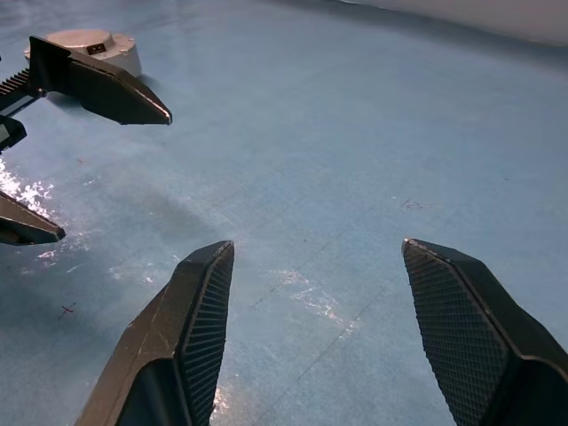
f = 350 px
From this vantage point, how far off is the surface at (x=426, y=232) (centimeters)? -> 23.3 centimeters
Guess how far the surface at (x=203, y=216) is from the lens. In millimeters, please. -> 251 millimeters
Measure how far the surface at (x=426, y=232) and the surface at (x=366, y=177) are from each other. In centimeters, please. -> 7.0 centimeters
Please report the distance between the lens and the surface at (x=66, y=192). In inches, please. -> 10.7 inches
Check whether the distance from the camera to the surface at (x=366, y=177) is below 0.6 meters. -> yes
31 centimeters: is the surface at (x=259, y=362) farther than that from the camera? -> no
